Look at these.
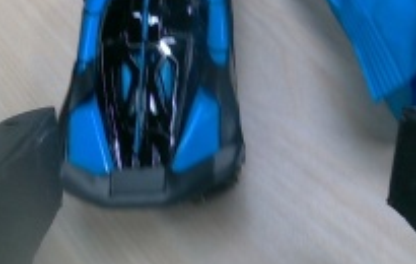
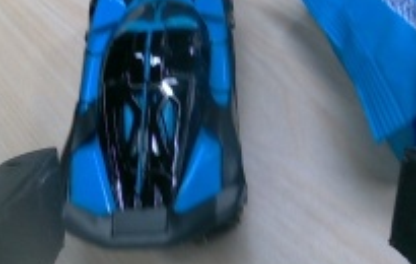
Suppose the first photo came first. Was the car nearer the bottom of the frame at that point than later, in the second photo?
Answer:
No.
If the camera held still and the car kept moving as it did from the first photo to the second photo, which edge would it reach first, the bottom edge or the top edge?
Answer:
The bottom edge.
